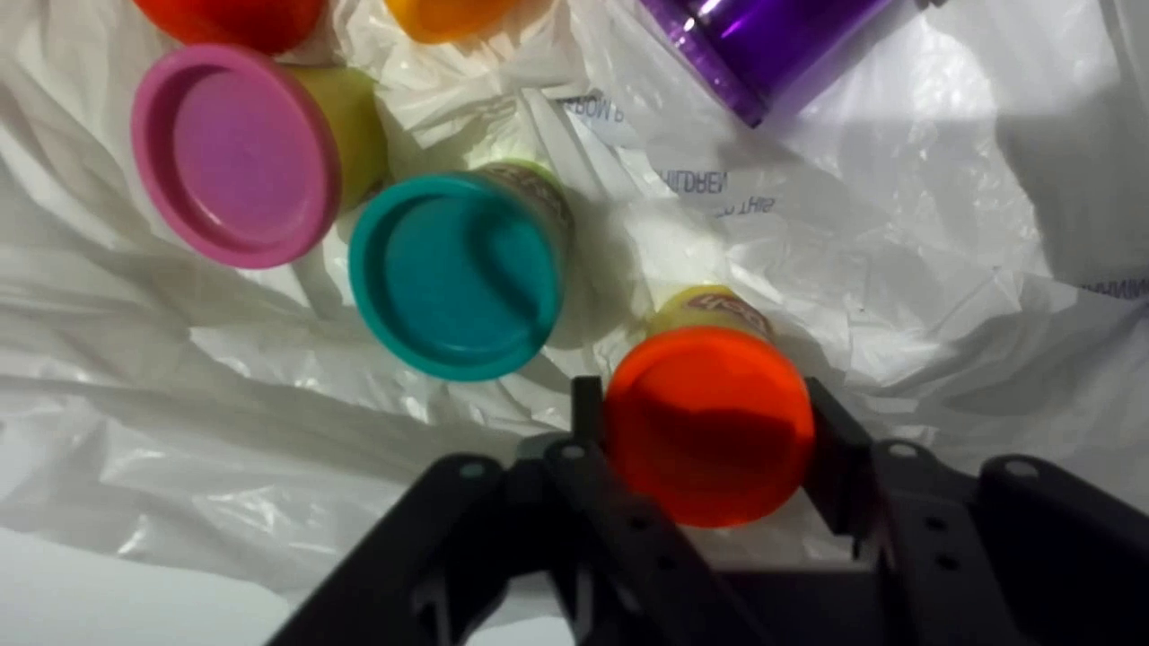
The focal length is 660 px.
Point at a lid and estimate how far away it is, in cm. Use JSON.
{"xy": [708, 431], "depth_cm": 14.9}
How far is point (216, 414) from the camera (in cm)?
15.1
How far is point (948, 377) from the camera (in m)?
0.179
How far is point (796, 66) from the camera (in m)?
0.137
